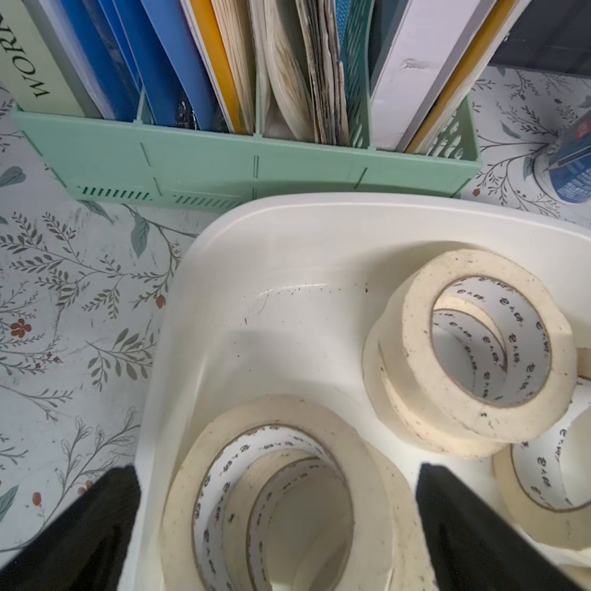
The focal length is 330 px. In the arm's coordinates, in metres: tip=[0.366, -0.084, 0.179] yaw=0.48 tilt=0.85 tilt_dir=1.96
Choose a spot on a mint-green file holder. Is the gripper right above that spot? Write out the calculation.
Mint-green file holder: pixel (137, 163)
Spot straight below the gripper: (254, 456)
Offset right in the picture ≈ -0.091 m
Offset up in the picture ≈ 0.191 m
Picture right, in the arm's axes = (cos(yaw), sin(yaw)) = (cos(0.48), sin(0.48)) = (0.887, 0.462)
Picture up, in the arm's axes = (-sin(yaw), cos(yaw)) = (-0.462, 0.887)
Move = offset right × picture right + offset up × picture up = -0.091 × (0.887, 0.462) + 0.191 × (-0.462, 0.887) = (-0.169, 0.127) m
Target = tip + move = (0.366, -0.084) + (-0.169, 0.127) = (0.197, 0.043) m
Distance to move = √((-0.169)² + 0.127²) = 0.211 m
Lined up (within 0.02 m)? 0.211 ≥ 0.02, so no
